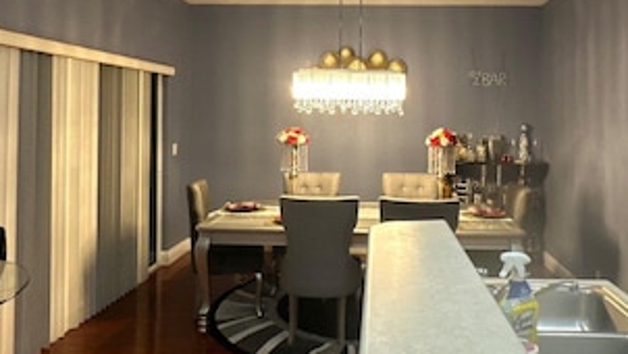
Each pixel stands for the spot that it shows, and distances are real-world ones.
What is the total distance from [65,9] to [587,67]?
3.81 meters

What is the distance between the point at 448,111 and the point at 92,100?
3550 millimetres

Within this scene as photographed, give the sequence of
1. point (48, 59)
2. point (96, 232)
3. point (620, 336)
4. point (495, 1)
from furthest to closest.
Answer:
point (495, 1)
point (96, 232)
point (48, 59)
point (620, 336)

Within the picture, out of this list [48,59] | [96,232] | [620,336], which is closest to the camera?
[620,336]

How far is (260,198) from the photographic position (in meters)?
7.06

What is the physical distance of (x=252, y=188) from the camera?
23.2 feet

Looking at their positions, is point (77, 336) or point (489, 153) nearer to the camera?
point (77, 336)

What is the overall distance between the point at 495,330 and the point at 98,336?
393cm

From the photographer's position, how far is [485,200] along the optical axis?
6.21m

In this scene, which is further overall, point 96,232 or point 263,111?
point 263,111

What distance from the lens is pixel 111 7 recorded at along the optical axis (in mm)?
4927

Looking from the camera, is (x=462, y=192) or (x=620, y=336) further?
(x=462, y=192)

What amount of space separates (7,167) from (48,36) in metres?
0.84

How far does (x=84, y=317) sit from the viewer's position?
4.81 meters

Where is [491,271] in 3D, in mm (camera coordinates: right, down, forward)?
(1077, 564, 4096)

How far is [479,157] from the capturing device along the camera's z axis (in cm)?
643

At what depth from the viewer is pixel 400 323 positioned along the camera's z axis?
3.53ft

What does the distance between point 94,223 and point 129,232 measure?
0.64 m

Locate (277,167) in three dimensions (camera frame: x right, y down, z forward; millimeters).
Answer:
(-364, -108, 7043)

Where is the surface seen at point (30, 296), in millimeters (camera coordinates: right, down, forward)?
(-1604, 666, 4046)

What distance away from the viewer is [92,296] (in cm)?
490

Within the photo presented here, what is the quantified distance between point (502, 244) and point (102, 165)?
9.34ft

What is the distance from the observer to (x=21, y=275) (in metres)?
2.24
